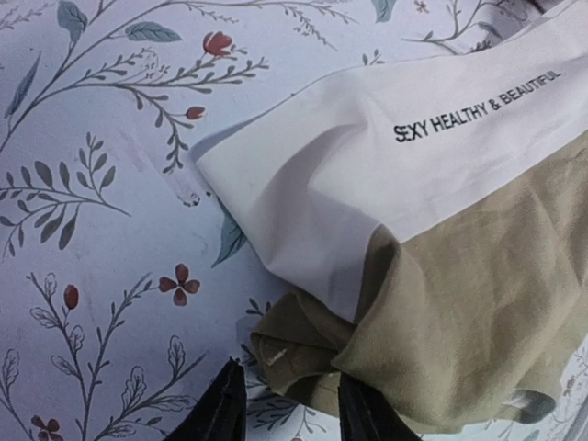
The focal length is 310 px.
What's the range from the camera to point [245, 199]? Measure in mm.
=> About 101 millimetres.
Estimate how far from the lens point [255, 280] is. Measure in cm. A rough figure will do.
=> Depth: 10 centimetres.
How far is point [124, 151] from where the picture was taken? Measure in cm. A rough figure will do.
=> Roughly 9 centimetres.
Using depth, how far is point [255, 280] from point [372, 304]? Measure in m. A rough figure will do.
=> It's about 0.04 metres.
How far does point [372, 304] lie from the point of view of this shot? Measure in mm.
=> 90 millimetres.
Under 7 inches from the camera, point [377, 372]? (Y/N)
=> Y
